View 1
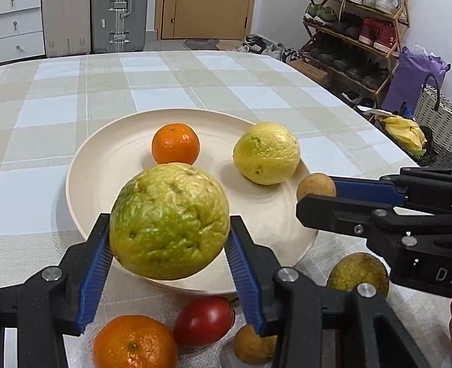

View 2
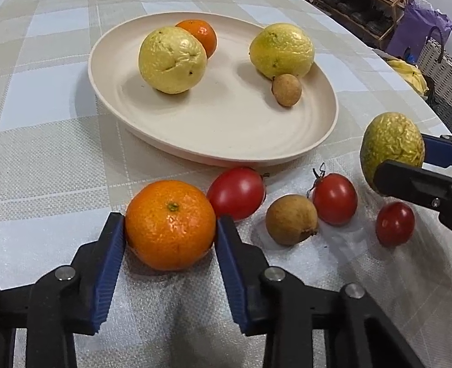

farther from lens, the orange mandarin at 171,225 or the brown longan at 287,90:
The brown longan.
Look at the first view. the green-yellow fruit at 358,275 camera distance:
15.2 centimetres.
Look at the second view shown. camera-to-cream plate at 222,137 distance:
17.8 centimetres.
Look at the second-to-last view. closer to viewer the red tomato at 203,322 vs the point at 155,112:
The red tomato at 203,322.
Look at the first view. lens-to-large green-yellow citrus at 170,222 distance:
8.3 centimetres.
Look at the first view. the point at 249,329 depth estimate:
13.7 centimetres.
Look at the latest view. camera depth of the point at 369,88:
30.0 centimetres.
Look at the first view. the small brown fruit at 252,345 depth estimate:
12.9 centimetres.
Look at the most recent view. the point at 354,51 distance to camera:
37.1 centimetres.
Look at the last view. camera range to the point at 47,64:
18.3 centimetres.
